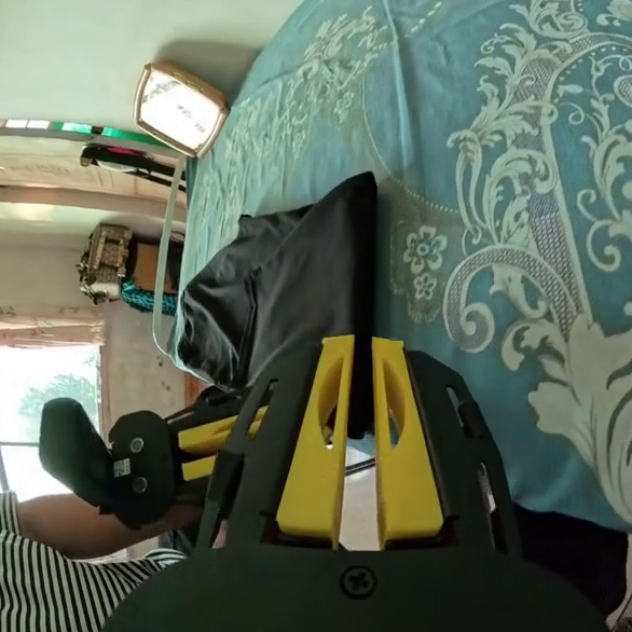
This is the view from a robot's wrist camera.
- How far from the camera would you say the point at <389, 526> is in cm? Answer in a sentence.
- The point at <389, 526> sits about 5.3cm away.
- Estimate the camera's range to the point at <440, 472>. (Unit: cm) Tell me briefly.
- Roughly 6.2cm from the viewpoint.
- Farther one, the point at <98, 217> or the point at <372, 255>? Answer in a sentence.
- That would be the point at <98, 217>.
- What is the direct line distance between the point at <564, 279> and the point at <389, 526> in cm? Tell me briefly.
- About 18.9cm, straight-line.
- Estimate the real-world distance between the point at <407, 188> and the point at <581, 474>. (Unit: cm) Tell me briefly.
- Close to 28.8cm.
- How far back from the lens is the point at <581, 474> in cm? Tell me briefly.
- 11.9cm, roughly.
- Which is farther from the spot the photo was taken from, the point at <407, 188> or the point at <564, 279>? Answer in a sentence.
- The point at <407, 188> is the farther one.
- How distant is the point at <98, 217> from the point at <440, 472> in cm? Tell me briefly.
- Somewhere around 325.7cm.
